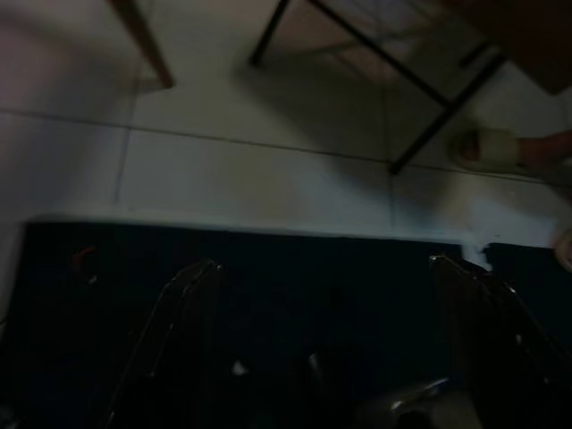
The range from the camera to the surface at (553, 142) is 86.9 centimetres.
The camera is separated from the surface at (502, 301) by 8.0 centimetres.
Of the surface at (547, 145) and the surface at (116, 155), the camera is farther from the surface at (547, 145).
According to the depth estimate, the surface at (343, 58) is 96.1 centimetres from the camera.
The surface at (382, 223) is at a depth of 85.3 centimetres.
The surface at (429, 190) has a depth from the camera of 90.9 centimetres.
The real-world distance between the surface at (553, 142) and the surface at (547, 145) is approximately 1.4 centimetres.
